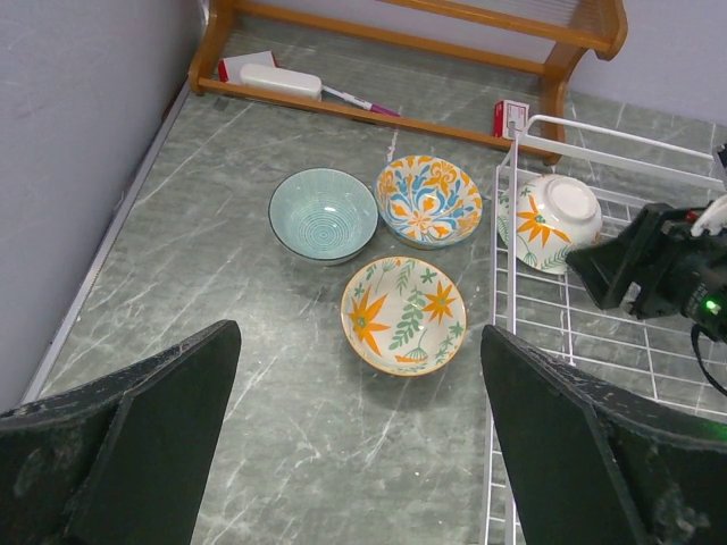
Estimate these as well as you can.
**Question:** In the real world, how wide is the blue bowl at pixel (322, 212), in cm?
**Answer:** 10.8 cm

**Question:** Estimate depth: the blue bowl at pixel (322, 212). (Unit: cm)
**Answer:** 48.6 cm

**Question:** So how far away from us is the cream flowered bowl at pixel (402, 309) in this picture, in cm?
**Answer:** 47.0 cm

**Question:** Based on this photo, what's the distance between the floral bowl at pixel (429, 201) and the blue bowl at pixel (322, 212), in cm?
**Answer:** 13.7 cm

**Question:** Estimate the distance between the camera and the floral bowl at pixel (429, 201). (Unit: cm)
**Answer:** 53.6 cm

